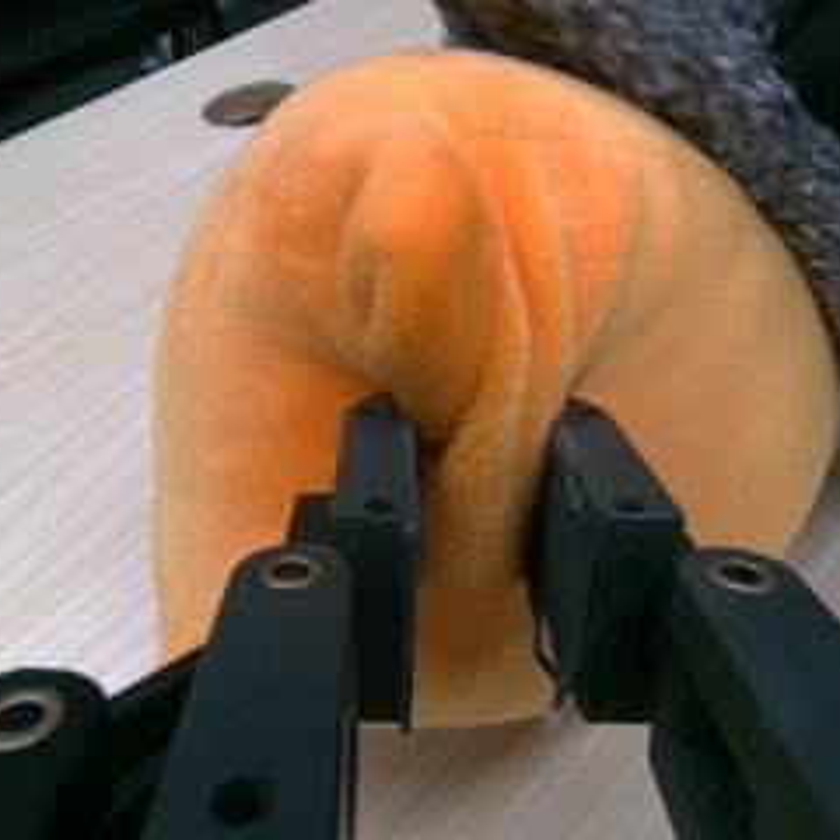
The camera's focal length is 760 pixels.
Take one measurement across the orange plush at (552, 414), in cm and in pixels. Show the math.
Physical size ≈ 10.9 cm
Edges: (167, 313), (816, 484)
Size in the image = √((816 − 167)² + (484 − 313)²) = 671 px
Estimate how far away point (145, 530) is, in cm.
21.0
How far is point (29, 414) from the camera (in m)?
0.248
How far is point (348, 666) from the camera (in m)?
0.062
